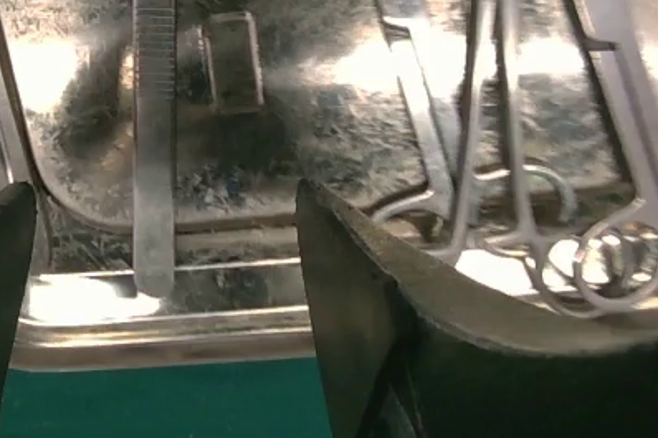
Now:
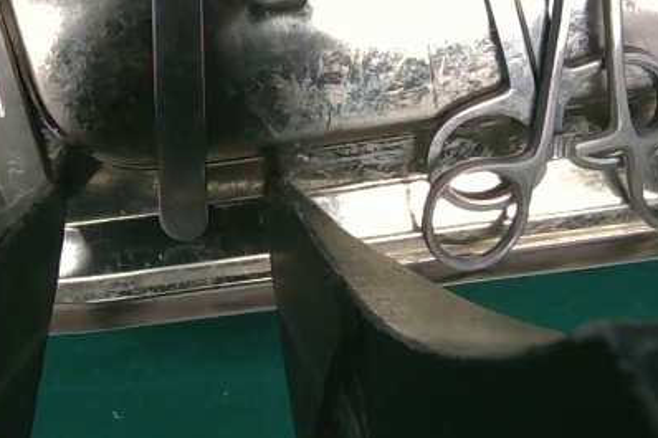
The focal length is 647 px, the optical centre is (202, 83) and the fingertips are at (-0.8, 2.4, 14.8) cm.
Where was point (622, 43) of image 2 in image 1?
[524, 155]
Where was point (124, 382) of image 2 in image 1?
[104, 422]
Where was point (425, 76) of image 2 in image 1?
[360, 174]
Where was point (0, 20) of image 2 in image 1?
[12, 108]
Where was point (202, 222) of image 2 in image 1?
[170, 281]
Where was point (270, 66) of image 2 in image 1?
[230, 158]
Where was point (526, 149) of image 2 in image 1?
[447, 239]
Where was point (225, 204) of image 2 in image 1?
[190, 268]
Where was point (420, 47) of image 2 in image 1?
[356, 149]
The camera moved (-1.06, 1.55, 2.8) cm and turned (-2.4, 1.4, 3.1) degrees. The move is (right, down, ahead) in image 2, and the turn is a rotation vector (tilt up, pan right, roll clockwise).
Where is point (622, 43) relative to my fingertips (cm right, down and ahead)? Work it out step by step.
In image 1: (524, 155)
Lens distortion: small
Corrected for the turn = (524, 155) rotated by (2.4, -1.4, -3.1) degrees = (506, 110)
Disparity in x = 506 - 622 = -116 px
Pixels from centre = 506 - 202 = 304 px
Depth = (focal length * move right - pixels from centre * move ahead) / disparity = (647 * (-1.06) - 304 * 2.8) / (-116) = (-685.82 - 851.2) / (-116) = -1537.02 / (-116) = 13.3 cm
Right of the camera ≈ 8.8 cm
Down from the camera ≈ -0.8 cm
From the fingertips = (right, down, depth) - fingertips = (8.8, -0.8, 13.3) - (-0.8, 2.4, 14.8) = (9.6, -3.2, -1.5) cm
Is that point where the fingertips would close? no
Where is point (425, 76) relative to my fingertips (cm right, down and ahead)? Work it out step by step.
In image 1: (360, 174)
Lens distortion: small
Corrected for the turn = (360, 174) rotated by (2.4, -1.4, -3.1) degrees = (347, 138)
Disparity in x = 347 - 425 = -78 px
Pixels from centre = 347 - 202 = 145 px
Depth = (focal length * move right - pixels from centre * move ahead) / disparity = (647 * (-1.06) - 145 * 2.8) / (-78) = (-685.82 - 406) / (-78) = -1091.82 / (-78) = 14.0 cm
Right of the camera = (x - centre x) * depth / focal length = (425 - 202) * 14.0 / 647 = 4.8 cm
Down from the camera = (y - centre y) * depth / focal length = (76 - 83) * 14.0 / 647 = -0.2 cm
From the fingertips = (right, down, depth) - fingertips = (4.8, -0.2, 14.0) - (-0.8, 2.4, 14.8) = (5.6, -2.6, -0.8) cm
Is that point where the fingertips would close? no
